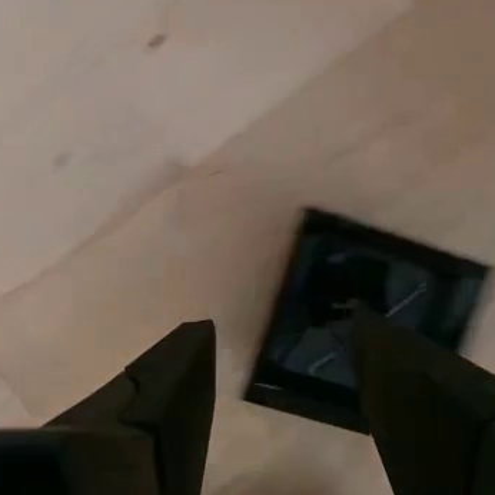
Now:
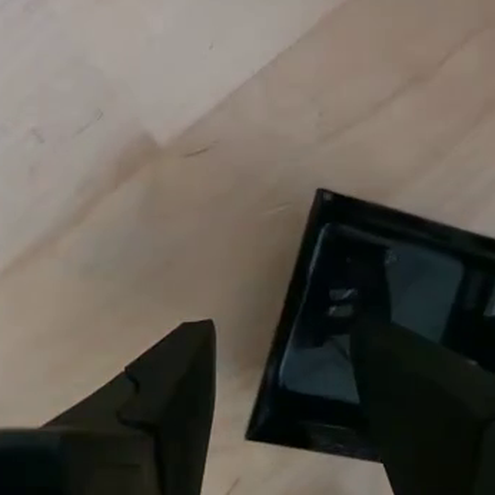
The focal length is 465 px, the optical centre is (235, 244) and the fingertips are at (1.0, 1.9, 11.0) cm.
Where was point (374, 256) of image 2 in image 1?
[352, 262]
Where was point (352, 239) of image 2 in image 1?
[334, 248]
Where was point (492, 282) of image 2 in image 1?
[451, 288]
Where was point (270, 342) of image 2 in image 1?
[264, 327]
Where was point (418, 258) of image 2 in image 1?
[389, 265]
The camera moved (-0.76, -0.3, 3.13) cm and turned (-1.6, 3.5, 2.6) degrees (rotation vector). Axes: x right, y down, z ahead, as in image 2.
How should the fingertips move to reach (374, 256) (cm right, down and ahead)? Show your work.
In image 1: (352, 262)
Lens distortion: small
Corrected for the turn = (352, 262) rotated by (1.6, -3.5, -2.6) degrees = (323, 244)
Disparity in x = 323 - 374 = -51 px
Pixels from centre = 323 - 235 = 88 px
Depth = (focal length · move right - pixels from centre · move ahead) / disparity = (465 · (-0.76) - 88 · 3.13) / (-51) = (-353.4 - 275.44) / (-51) = -628.84 / (-51) = 12.3 cm
Right of the camera = (x - centre x) · depth / focal length = (374 - 235) · 12.3 / 465 = 3.7 cm
Down from the camera = (y - centre y) · depth / focal length = (256 - 244) · 12.3 / 465 = 0.3 cm
Offset = (right, down, depth) - fingertips = (3.7, 0.3, 12.3) - (1.0, 1.9, 11.0) = (2.7, -1.6, 1.3) cm
Is that point where the fingertips would close? no
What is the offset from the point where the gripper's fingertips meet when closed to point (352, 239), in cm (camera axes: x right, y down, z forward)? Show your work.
In image 1: (334, 248)
Lens distortion: small
Corrected for the turn = (334, 248) rotated by (1.6, -3.5, -2.6) degrees = (304, 231)
Disparity in x = 304 - 352 = -48 px
Pixels from centre = 304 - 235 = 69 px
Depth = (focal length · move right - pixels from centre · move ahead) / disparity = (465 · (-0.76) - 69 · 3.13) / (-48) = (-353.4 - 215.97) / (-48) = -569.37 / (-48) = 11.9 cm
Right of the camera = (x - centre x) · depth / focal length = (352 - 235) · 11.9 / 465 = 3.0 cm
Down from the camera = (y - centre y) · depth / focal length = (239 - 244) · 11.9 / 465 = -0.1 cm
Offset = (right, down, depth) - fingertips = (3.0, -0.1, 11.9) - (1.0, 1.9, 11.0) = (2.0, -2.0, 0.9) cm
Is that point where the fingertips would close? no
